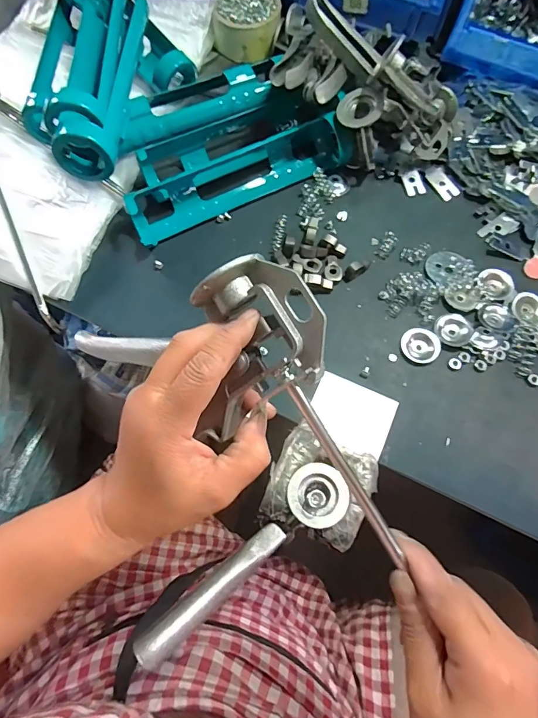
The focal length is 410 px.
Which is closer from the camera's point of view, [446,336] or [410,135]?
[446,336]

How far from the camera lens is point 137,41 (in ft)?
1.44

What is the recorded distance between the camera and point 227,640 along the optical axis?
0.36 m

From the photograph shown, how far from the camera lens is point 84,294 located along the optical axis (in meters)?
0.42

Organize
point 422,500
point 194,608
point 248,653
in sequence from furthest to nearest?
point 422,500 → point 248,653 → point 194,608

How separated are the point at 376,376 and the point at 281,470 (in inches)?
5.04

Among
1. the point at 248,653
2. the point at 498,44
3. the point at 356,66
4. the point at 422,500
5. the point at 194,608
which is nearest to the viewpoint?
the point at 194,608

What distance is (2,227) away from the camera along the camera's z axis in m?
0.42

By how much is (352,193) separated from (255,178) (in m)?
0.11

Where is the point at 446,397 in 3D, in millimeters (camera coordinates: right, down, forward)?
(161, 35, 376)

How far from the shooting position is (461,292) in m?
0.41

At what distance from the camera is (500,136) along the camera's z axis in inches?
18.02

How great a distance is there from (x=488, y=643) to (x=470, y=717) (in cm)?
3.2

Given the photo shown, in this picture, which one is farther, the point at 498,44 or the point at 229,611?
the point at 498,44

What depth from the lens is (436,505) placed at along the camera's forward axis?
99.1 centimetres

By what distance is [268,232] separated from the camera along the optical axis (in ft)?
1.44

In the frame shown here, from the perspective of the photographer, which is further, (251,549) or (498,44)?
(498,44)

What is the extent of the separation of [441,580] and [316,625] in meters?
0.36

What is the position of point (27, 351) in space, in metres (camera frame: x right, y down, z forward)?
(-0.347, -0.012, 0.589)

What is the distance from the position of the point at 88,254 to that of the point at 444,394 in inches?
14.82

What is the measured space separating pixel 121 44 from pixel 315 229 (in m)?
0.28

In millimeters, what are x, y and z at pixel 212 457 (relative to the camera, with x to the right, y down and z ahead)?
(-31, 54, 227)

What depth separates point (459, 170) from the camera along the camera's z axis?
1.509 ft
